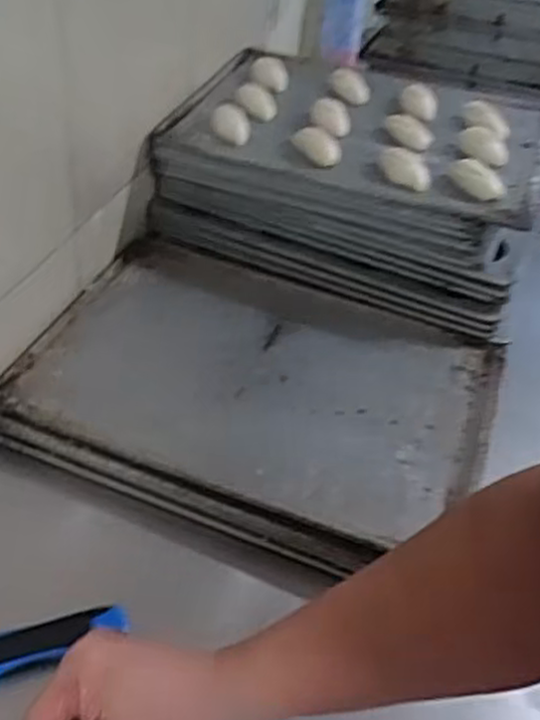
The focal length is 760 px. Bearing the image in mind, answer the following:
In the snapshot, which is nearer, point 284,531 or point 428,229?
point 284,531

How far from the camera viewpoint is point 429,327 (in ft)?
2.94

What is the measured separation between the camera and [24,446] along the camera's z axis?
741 millimetres

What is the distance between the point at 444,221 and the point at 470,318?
0.381 feet

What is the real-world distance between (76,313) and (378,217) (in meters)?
0.36

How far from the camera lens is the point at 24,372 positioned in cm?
77.6

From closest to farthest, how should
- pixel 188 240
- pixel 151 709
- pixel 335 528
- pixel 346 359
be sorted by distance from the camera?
pixel 151 709, pixel 335 528, pixel 346 359, pixel 188 240

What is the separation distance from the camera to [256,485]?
2.246 ft

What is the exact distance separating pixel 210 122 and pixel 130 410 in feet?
1.33

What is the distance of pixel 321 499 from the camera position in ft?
2.24

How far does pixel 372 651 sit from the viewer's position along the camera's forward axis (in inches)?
16.80

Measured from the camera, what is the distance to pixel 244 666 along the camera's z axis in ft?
1.41

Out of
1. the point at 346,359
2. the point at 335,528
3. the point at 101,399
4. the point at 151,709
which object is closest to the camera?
the point at 151,709

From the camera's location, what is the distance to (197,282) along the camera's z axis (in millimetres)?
927

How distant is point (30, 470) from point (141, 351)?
0.17m

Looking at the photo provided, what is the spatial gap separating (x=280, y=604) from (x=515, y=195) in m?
0.53

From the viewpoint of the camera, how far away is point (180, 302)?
0.89 m

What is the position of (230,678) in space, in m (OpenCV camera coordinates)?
(-0.022, 0.175, 0.428)

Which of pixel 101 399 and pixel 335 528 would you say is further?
pixel 101 399

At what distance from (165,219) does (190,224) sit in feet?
0.12

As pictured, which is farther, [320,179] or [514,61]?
[514,61]

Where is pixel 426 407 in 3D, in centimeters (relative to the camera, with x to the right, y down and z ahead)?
(16.0, 4.8, 80.2)

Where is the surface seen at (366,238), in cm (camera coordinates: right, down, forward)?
(11.2, -14.3, 89.0)
